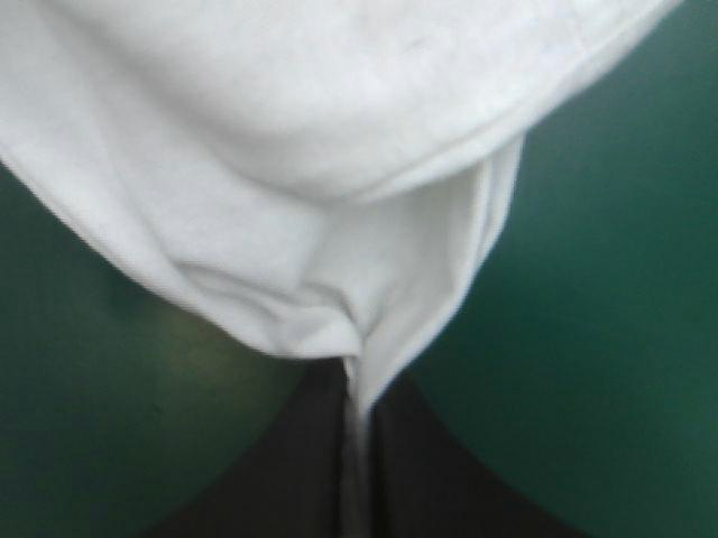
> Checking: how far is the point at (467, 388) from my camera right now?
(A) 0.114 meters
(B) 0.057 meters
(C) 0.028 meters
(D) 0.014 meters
A
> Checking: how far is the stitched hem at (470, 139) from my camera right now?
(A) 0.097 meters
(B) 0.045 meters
A
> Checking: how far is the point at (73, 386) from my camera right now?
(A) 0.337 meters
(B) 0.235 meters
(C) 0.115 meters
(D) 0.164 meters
C
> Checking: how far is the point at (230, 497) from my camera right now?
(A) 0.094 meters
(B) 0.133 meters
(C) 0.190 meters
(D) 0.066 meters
D
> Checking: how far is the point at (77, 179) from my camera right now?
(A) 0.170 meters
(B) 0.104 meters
B
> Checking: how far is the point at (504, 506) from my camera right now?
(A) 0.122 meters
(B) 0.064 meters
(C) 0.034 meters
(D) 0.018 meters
B
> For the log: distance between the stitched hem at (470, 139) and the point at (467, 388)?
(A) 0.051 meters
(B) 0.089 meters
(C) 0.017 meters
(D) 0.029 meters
A
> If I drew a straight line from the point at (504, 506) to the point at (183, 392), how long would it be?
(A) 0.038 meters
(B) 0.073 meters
B
